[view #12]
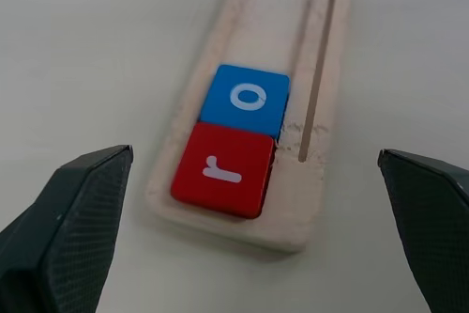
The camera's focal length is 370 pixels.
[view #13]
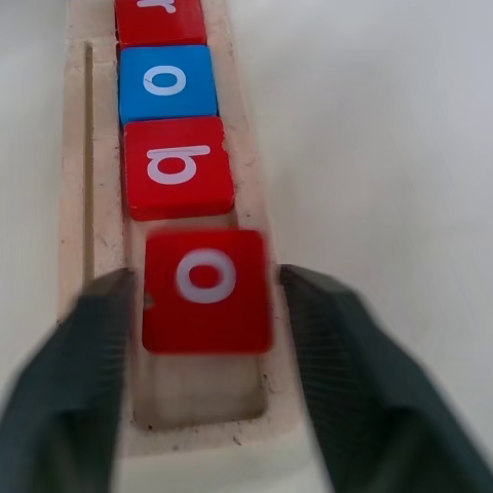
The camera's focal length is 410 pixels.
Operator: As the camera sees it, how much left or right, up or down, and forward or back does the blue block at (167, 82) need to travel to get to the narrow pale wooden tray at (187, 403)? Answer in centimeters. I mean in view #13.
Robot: right 0.6, down 8.6, back 2.9
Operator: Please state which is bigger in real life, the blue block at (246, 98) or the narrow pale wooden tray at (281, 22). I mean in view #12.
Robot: narrow pale wooden tray
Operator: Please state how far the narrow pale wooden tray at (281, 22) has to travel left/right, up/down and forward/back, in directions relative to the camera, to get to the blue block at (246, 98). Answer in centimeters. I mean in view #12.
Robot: left 2.0, down 4.3, back 3.6
